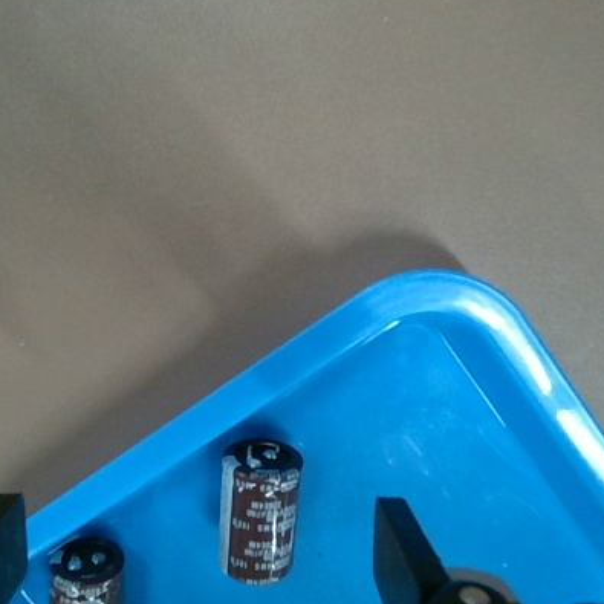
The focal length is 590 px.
* **length estimate for the capacitor @ (260, 467):** 5.2 cm.
* **the capacitor @ (260, 467) width (real):** 2.7 cm.
* **the capacitor @ (260, 467) range from camera:** 21.4 cm.
* **depth of the tray @ (424, 396):** 22.5 cm.
